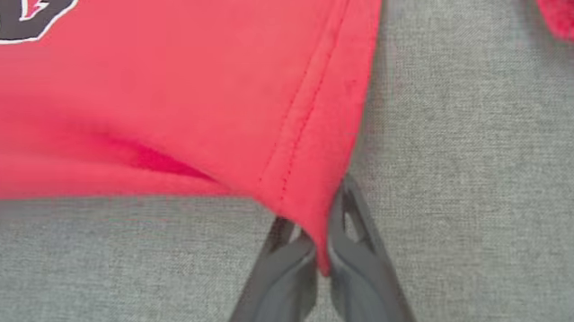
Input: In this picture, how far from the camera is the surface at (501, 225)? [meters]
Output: 0.146m
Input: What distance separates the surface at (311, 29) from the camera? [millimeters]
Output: 183mm
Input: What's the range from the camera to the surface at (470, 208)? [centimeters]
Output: 15.0cm
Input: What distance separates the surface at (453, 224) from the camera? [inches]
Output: 5.9in
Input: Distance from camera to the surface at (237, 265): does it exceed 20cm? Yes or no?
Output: no
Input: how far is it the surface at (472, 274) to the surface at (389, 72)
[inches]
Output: 3.2in
